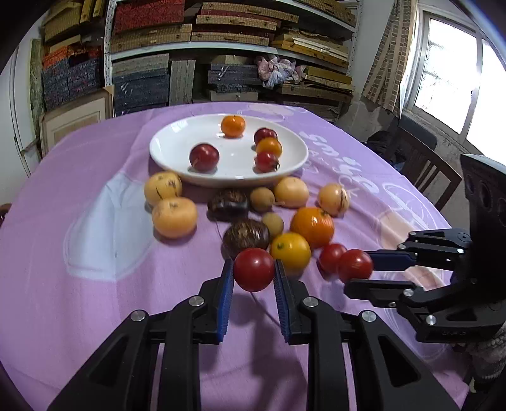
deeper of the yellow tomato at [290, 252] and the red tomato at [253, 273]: the yellow tomato
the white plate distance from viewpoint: 31 cm
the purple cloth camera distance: 12 cm
